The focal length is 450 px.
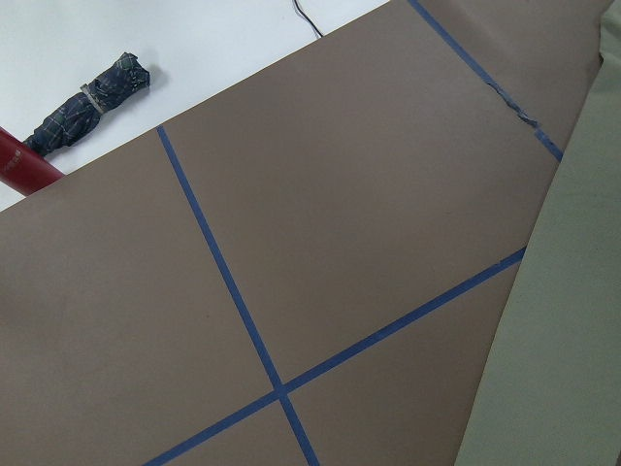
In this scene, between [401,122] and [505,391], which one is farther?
[401,122]

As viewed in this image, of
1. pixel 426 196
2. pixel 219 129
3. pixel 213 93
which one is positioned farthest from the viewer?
pixel 213 93

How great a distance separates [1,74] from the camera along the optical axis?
856 millimetres

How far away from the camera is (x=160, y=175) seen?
599 millimetres

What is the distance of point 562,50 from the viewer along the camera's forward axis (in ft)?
1.86

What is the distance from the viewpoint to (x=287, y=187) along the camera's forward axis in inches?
22.04

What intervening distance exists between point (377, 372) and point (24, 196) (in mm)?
572

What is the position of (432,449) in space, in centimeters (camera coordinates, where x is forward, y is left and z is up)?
(42.9, -11.5, -20.3)

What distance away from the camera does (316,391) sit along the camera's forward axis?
46.5cm

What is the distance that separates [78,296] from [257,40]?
20.65 inches

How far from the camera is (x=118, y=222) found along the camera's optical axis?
58.2 centimetres

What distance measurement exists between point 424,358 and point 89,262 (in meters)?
0.42

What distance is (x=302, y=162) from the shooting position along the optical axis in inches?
22.44

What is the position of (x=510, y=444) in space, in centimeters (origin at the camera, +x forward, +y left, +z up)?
(41.8, -18.6, -19.4)

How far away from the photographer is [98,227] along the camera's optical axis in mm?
584

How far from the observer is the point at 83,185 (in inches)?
24.15

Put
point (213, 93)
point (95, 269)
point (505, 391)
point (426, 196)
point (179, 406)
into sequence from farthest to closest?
point (213, 93), point (95, 269), point (426, 196), point (179, 406), point (505, 391)

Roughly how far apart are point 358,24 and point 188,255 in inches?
15.69

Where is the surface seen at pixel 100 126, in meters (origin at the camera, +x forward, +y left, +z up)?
(0.764, 0.357, 0.185)

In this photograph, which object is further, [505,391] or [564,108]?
[564,108]

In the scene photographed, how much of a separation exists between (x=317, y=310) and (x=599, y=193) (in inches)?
13.14

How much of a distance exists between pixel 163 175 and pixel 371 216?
281 millimetres

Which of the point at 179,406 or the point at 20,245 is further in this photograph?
the point at 20,245
